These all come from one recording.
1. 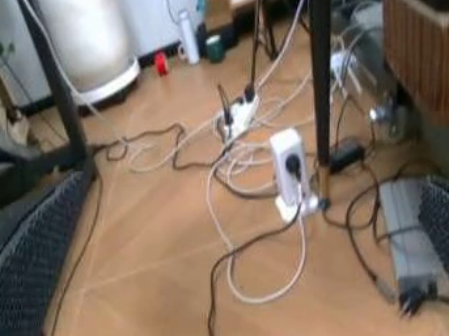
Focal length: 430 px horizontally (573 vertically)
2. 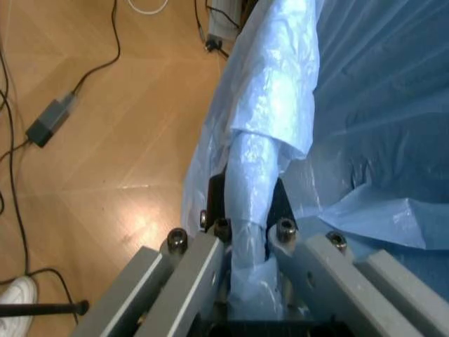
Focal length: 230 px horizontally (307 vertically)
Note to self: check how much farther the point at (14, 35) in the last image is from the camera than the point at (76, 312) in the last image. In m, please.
about 0.17 meters
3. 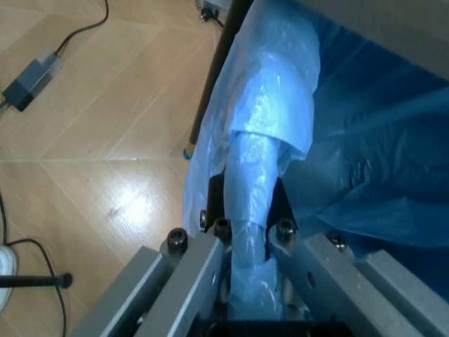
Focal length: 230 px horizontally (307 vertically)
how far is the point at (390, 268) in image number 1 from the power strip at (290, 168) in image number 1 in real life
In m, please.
about 0.30 meters
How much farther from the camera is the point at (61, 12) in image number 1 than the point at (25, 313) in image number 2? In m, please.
1.55 meters
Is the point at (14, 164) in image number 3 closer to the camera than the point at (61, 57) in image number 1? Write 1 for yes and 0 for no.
1
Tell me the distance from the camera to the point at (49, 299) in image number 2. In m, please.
about 0.69 meters
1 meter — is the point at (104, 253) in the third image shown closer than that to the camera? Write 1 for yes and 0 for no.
1
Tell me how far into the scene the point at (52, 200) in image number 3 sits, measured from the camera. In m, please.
about 0.71 meters
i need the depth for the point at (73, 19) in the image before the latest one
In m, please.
about 0.90 meters
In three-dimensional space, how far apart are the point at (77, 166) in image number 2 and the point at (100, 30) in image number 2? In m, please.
about 0.43 meters
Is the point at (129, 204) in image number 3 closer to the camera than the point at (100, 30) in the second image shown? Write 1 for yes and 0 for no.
1
